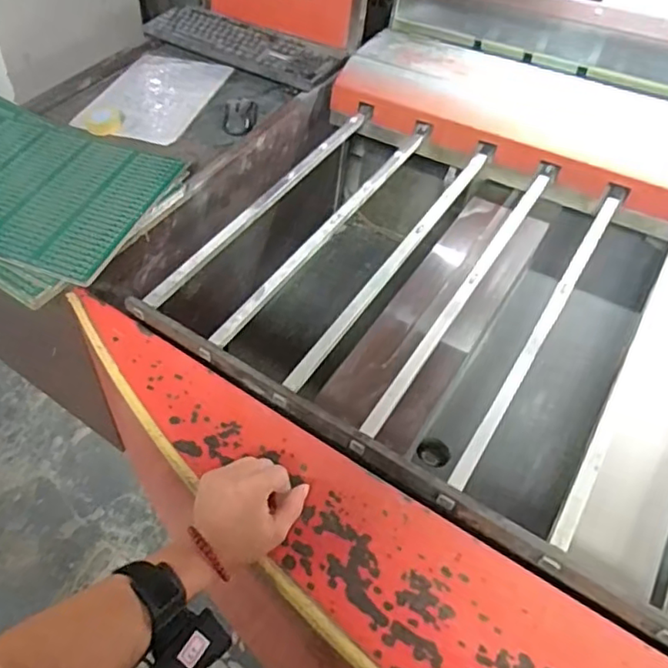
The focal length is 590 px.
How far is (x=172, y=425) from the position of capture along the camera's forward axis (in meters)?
0.62

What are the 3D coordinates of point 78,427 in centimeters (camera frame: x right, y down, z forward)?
(-72.2, 26.3, 157.1)

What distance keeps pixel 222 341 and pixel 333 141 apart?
1.553ft

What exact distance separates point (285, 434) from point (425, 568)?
0.18 meters

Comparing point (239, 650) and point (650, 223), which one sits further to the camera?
point (239, 650)

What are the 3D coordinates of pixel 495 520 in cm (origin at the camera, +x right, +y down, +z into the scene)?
(14.6, 17.7, 61.3)

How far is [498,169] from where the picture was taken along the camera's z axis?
1035 millimetres

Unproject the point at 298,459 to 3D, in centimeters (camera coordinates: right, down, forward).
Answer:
(-4.1, 12.9, 62.3)

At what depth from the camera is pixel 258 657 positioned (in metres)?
1.26

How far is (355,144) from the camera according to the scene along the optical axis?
4.719 ft

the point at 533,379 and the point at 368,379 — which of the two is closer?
the point at 368,379

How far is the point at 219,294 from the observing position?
109.9 cm

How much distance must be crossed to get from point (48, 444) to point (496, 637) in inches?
52.69

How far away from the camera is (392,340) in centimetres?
81.5

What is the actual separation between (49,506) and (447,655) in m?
1.22

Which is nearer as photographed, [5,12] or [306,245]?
[306,245]

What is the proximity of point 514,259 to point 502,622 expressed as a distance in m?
0.54

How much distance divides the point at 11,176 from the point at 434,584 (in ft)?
2.64

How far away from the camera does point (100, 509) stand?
4.636 ft

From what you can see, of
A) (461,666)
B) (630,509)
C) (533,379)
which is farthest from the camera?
(533,379)

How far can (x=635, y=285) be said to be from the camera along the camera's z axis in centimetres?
105.0

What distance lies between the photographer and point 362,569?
0.56 meters

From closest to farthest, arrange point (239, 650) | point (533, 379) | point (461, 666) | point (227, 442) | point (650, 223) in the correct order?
point (461, 666)
point (227, 442)
point (533, 379)
point (650, 223)
point (239, 650)
